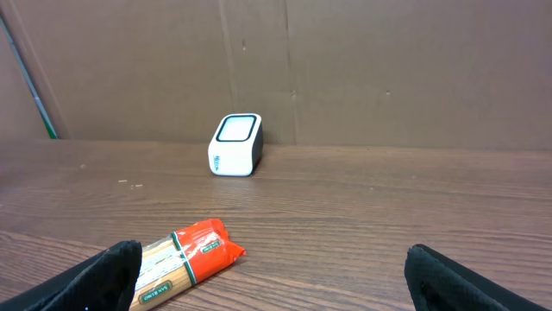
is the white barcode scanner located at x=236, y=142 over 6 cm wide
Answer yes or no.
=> yes
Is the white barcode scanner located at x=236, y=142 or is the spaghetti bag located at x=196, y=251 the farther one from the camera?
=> the white barcode scanner
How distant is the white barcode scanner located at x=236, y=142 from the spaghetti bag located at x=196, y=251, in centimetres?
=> 25.8 cm
